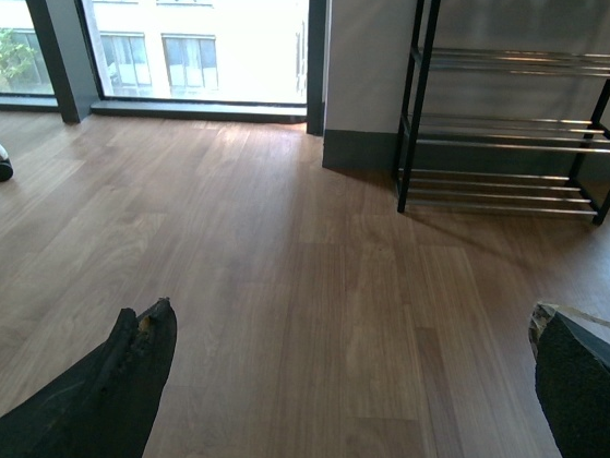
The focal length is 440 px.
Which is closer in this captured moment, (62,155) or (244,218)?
(244,218)

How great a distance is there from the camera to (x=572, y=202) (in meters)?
1.084

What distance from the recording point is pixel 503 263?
2.877ft

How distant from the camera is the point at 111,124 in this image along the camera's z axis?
1.534m

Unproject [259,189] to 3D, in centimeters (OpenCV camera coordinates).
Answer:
(-11.9, -10.4, 114.0)

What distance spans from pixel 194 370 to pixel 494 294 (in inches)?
21.47

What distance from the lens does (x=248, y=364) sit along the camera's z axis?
26.98 inches

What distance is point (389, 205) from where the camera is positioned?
1064 millimetres

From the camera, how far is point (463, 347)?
0.708m

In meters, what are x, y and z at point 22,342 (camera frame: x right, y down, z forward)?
(-0.466, 0.188, 0.720)

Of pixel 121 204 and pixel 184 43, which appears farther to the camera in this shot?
pixel 184 43

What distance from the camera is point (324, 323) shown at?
0.751m

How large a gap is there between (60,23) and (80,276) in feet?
3.486

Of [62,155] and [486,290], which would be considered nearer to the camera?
[486,290]

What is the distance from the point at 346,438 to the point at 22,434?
59.3cm

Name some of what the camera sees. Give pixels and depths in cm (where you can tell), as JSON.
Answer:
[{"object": "chair castor", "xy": [0, 170], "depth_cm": 120.7}, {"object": "shoe rack", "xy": [506, 61]}]

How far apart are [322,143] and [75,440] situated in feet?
4.426

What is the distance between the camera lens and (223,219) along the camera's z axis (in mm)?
1016
